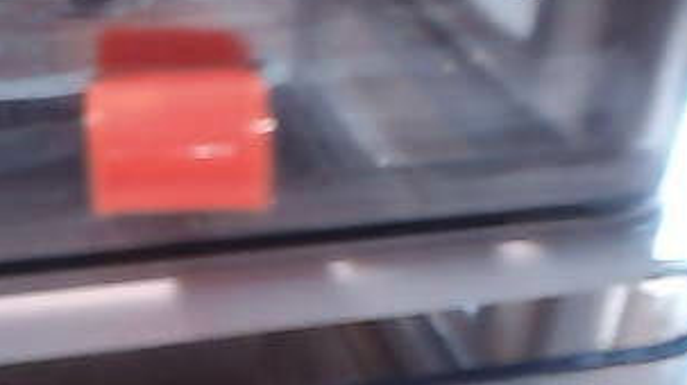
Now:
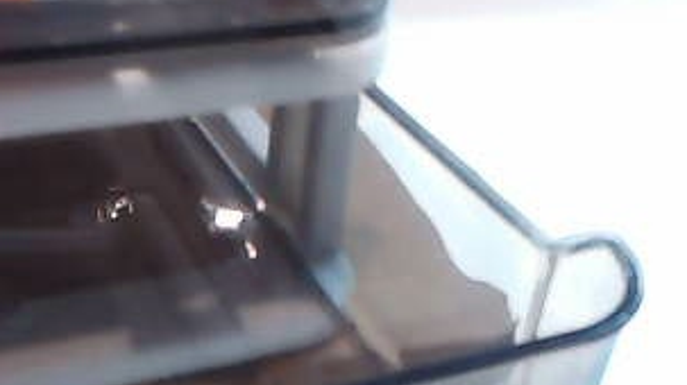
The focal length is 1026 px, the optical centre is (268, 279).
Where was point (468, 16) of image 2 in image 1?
hidden
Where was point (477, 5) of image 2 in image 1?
hidden
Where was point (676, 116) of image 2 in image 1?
out of view
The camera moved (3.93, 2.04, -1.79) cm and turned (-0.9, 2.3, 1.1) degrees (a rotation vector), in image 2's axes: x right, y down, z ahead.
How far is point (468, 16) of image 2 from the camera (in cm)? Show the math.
In image 1: hidden, so can't triangulate
Depth ~ 59.7 cm
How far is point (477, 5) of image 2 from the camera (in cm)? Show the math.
In image 1: hidden, so can't triangulate
Depth ~ 61.3 cm
